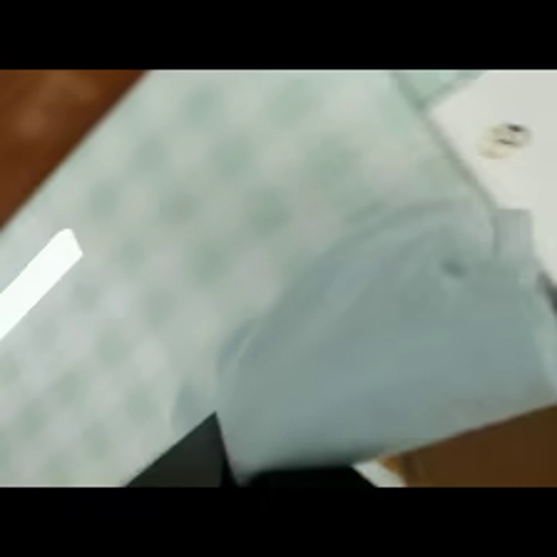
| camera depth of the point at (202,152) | 62.5 cm |
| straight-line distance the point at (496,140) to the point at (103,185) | 43.9 cm |
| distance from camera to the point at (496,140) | 49.0 cm |
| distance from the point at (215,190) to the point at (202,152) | 4.5 cm |
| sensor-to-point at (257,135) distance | 59.6 cm |
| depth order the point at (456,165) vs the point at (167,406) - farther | the point at (167,406) |
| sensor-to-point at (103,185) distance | 69.7 cm |
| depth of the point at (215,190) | 61.8 cm |
